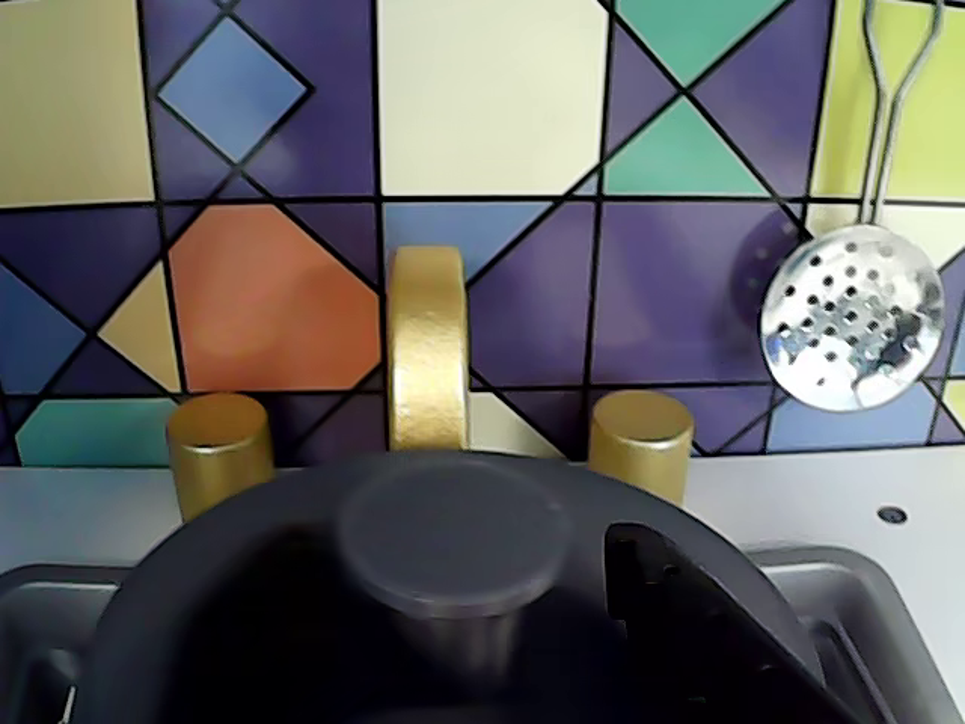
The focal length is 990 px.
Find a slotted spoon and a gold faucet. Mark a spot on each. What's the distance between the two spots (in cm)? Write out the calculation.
Slotted spoon: at (851, 320), depth: about 25.5 cm
Gold faucet: at (428, 349), depth: about 19.3 cm
Gap in the image plane: about 10.5 cm
Depth gap = 25.5 - 19.3 = 6.2 cm
Distance = sqrt(gap in the image plane^2 + depth gap^2) = sqrt(10.5^2 + 6.2^2) = 12.2 cm
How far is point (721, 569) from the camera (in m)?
0.139
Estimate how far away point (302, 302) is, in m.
0.264
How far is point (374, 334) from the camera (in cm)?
26.9
